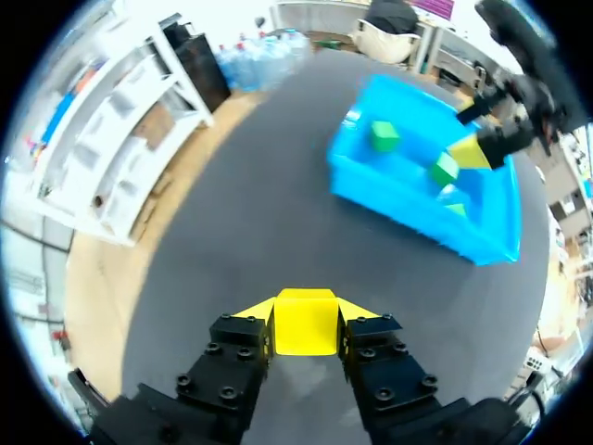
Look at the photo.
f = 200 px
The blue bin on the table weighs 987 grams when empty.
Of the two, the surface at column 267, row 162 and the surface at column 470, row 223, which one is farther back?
The surface at column 267, row 162
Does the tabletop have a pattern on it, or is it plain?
Plain, with no obvious pattern
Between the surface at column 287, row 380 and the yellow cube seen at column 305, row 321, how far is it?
14.8 cm
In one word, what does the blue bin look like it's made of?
Plastic
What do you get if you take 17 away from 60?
Forty-three
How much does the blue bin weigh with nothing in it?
The empty blue bin weighs 987 grams.
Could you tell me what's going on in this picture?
A black gripper with yellow tips holds a yellow block over a dark grey table, while another gripper reaches toward a blue bin with green blocks in it.
